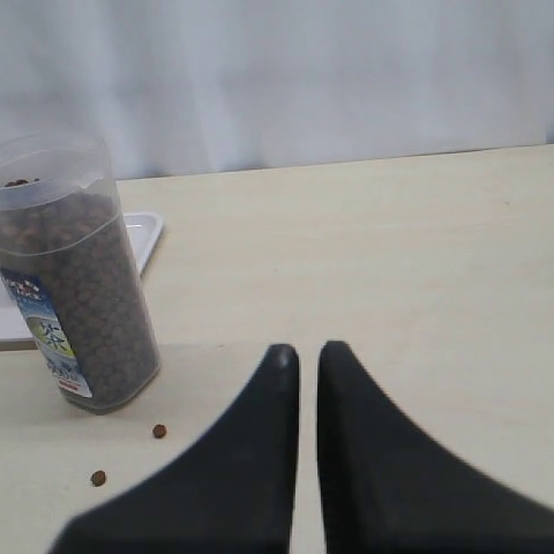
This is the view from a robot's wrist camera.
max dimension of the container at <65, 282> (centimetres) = 18.0
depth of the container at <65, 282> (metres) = 0.323
